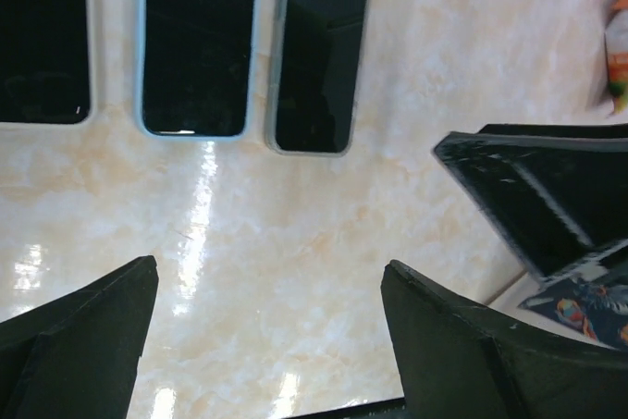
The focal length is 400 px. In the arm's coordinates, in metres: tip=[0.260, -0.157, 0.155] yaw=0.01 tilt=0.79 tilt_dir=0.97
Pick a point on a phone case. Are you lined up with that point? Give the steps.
Phone case: at (1, 125)
Where the gripper would land, going straight down: (160, 201)
Error right in the image ≈ -0.083 m
Error up in the image ≈ 0.051 m
Image right, in the arm's axes = (cos(yaw), sin(yaw)) = (cos(0.01), sin(0.01)) = (1.000, 0.010)
Image up, in the arm's axes = (-sin(yaw), cos(yaw)) = (-0.010, 1.000)
Move = error right · image right + error up · image up = -0.083 · (1.000, 0.010) + 0.051 · (-0.010, 1.000) = (-0.084, 0.050) m
New position = tip + move = (0.260, -0.157) + (-0.084, 0.050) = (0.176, -0.107) m
Distance to move = √((-0.084)² + 0.050²) = 0.098 m
Lined up (within 0.02 m)? 0.098 ≥ 0.02, so no
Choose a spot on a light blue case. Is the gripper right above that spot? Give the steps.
Light blue case: at (140, 123)
Where the gripper would land, going straight down: (160, 201)
Error right in the image ≈ -0.013 m
Error up in the image ≈ 0.051 m
Image right, in the arm's axes = (cos(yaw), sin(yaw)) = (cos(0.01), sin(0.01)) = (1.000, 0.010)
Image up, in the arm's axes = (-sin(yaw), cos(yaw)) = (-0.010, 1.000)
Move = error right · image right + error up · image up = -0.013 · (1.000, 0.010) + 0.051 · (-0.010, 1.000) = (-0.014, 0.051) m
New position = tip + move = (0.260, -0.157) + (-0.014, 0.051) = (0.246, -0.106) m
Distance to move = √((-0.014)² + 0.051²) = 0.053 m
Lined up (within 0.02 m)? 0.053 ≥ 0.02, so no
